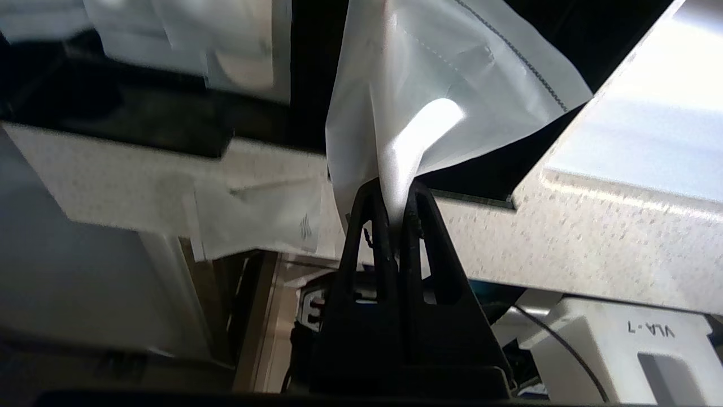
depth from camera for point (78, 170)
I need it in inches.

Roughly 9.1 inches

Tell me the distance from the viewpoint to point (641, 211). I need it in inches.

Roughly 10.2 inches

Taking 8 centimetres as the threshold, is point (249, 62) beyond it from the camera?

Yes

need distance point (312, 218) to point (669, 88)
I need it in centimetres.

Roughly 34.0 centimetres

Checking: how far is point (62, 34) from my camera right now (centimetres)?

Roughly 16.4 centimetres

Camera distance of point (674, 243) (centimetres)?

Roughly 28.9 centimetres

